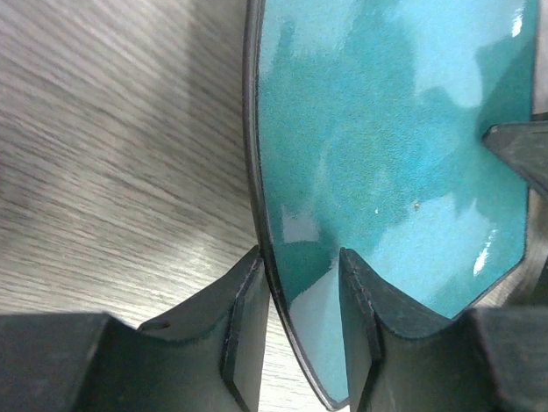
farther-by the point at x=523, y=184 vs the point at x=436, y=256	3.6 cm.
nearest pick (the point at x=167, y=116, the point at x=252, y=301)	The point at x=252, y=301.
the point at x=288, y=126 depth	12.5 cm.
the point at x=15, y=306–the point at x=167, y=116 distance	8.3 cm.
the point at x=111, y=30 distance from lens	12.4 cm.
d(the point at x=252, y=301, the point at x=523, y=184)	22.1 cm.
